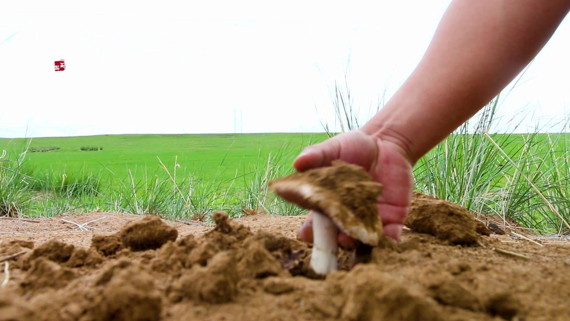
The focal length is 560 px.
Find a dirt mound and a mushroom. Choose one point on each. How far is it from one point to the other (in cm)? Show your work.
Dirt mound: pixel (444, 220), depth ≈ 70.6 cm
Mushroom: pixel (335, 207), depth ≈ 50.2 cm
Gap across the image ≈ 15.9 cm
Depth gap = 70.6 - 50.2 = 20.4 cm
Straight-line distance = √(gap across the image² + depth gap²) = √(15.9² + 20.4²) = 25.9 cm
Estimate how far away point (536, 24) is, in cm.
63.8
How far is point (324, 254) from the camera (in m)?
0.54
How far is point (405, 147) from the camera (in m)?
0.69
